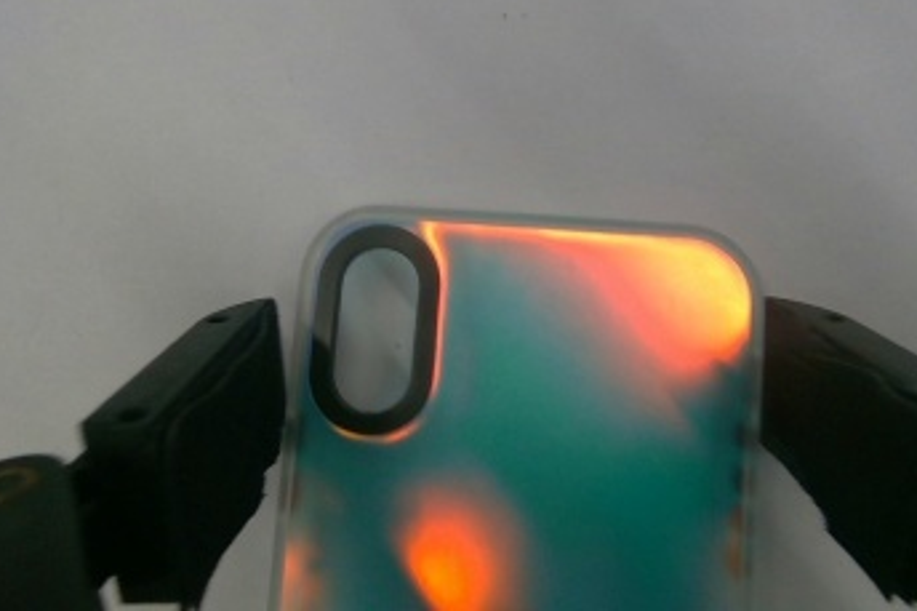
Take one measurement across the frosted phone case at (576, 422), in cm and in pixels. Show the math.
Real span ~ 6.8 cm
Endpoints: (298, 408), (753, 431)
Apparent span = sqrt((753 - 298)**2 + (431 - 408)**2) = 456 px
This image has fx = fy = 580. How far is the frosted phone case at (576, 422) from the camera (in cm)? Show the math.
Depth = focal length * real span / apparent span = 580 * 6.8 / 456 = 8.6 cm
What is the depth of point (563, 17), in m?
0.110
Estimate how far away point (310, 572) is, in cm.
8.8
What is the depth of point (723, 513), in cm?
8.3
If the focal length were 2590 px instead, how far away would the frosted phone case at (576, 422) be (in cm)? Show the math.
Depth = focal length * real span / apparent span = 2590 * 6.8 / 456 = 38.6 cm
